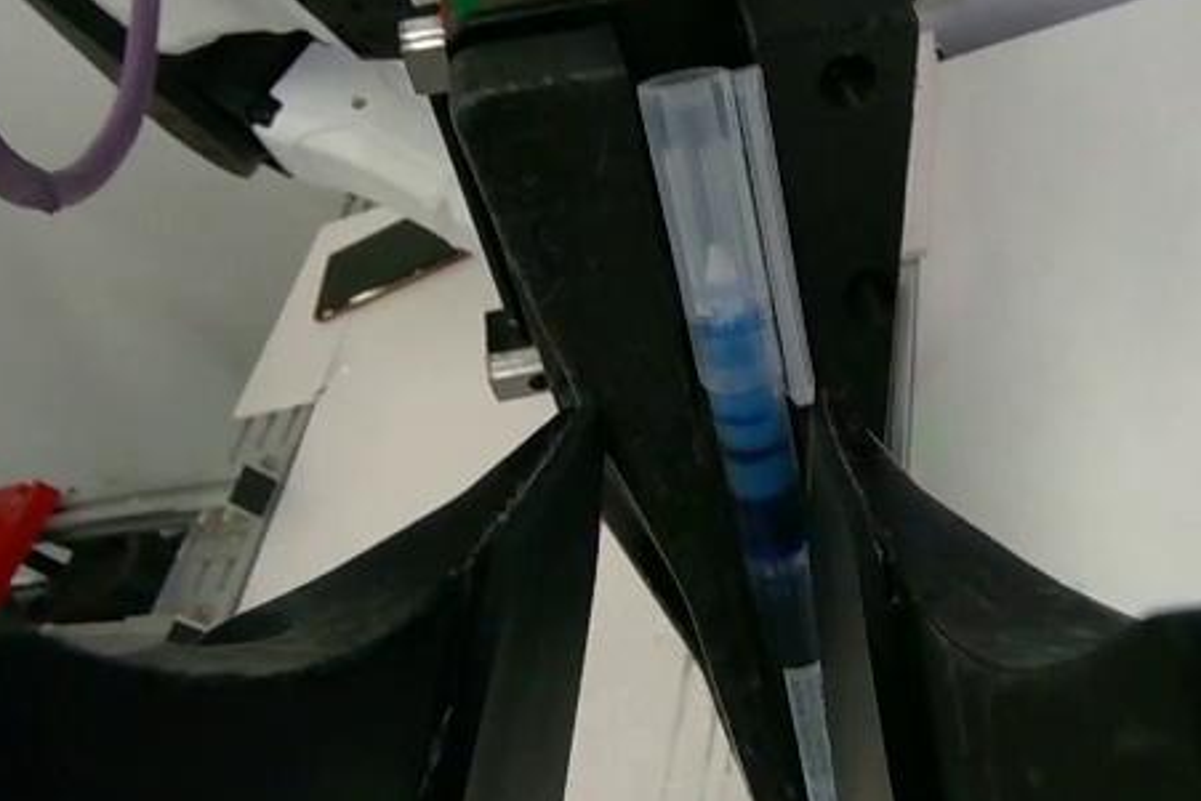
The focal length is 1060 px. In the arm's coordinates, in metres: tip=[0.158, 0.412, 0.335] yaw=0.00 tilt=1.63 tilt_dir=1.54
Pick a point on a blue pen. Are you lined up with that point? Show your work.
Blue pen: at (691, 110)
Where the gripper would land if it went straight down: (703, 420)
Error right in the image ~ 0.018 m
Error up in the image ~ 0.020 m
Image right, in the arm's axes = (cos(yaw), sin(yaw)) = (cos(0.00), sin(0.00)) = (1.000, 0.000)
Image up, in the arm's axes = (-sin(yaw), cos(yaw)) = (0.000, 1.000)
Move = error right * image right + error up * image up = 0.018 * (1.000, 0.000) + 0.020 * (0.000, 1.000) = (0.018, 0.020) m
New position = tip + move = (0.158, 0.412) + (0.018, 0.020) = (0.176, 0.432) m
Distance to move = sqrt(0.018**2 + 0.020**2) = 0.027 m
Lined up (within 0.02 m)? 0.027 >= 0.02, so no
